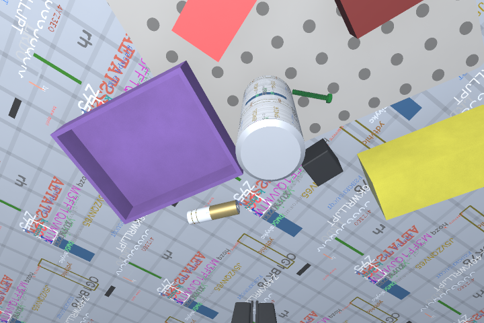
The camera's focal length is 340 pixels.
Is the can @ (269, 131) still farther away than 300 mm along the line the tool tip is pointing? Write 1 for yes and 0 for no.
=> 0
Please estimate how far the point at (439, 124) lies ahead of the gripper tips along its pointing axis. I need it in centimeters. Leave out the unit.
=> 28.1
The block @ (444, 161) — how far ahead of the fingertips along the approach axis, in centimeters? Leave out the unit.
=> 22.1
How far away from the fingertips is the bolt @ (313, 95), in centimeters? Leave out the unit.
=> 28.4
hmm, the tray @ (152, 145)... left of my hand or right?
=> left
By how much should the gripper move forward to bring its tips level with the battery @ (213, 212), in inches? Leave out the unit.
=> 10.7
